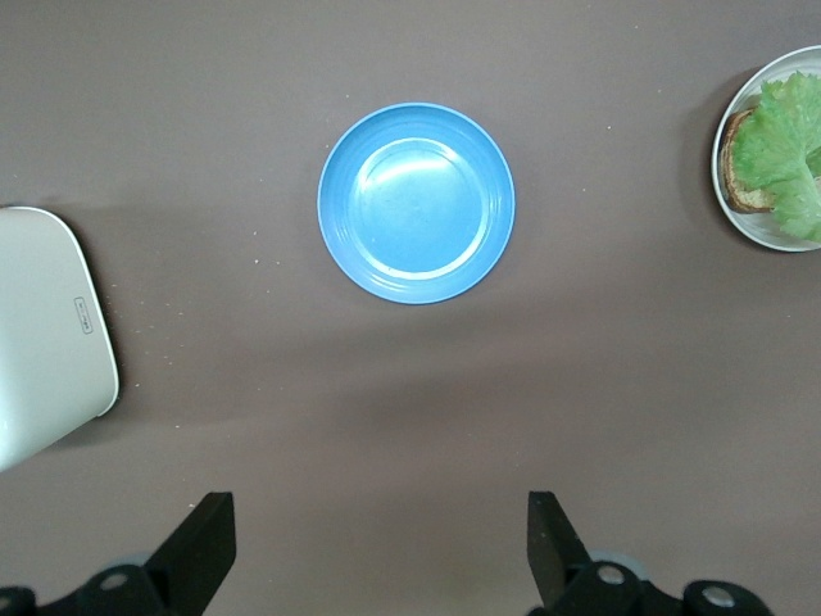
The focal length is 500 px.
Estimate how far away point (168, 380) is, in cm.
55.5
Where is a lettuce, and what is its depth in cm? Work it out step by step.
Location: (776, 148)
Edges: (776, 81), (776, 220)
Apparent size = 220 - 81 = 139 px
True size ≈ 12.9 cm
Distance = focal length * true size / apparent size = 500 * 12.9 / 139 = 46.4 cm
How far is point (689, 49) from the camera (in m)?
0.496
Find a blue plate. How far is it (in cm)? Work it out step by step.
Location: (417, 202)
Edges: (416, 103), (416, 303)
Apparent size = 303 - 103 = 200 px
True size ≈ 19.9 cm
Distance = focal length * true size / apparent size = 500 * 19.9 / 200 = 49.8 cm
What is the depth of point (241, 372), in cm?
55.4
